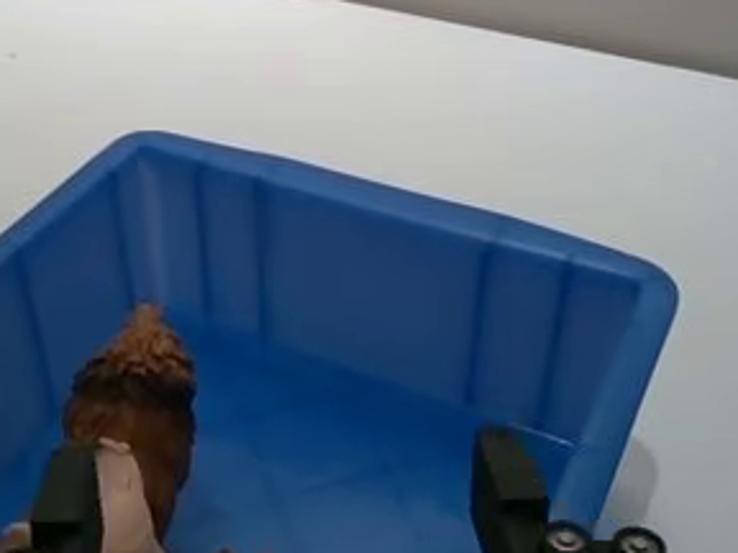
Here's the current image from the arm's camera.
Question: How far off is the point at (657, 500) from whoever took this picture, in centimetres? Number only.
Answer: 31.0

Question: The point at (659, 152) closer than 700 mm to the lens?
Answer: Yep

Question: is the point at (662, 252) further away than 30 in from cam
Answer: Nope

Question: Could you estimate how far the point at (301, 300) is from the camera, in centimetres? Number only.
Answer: 33.1

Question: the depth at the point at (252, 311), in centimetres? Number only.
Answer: 34.1

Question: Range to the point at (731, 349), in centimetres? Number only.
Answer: 36.0

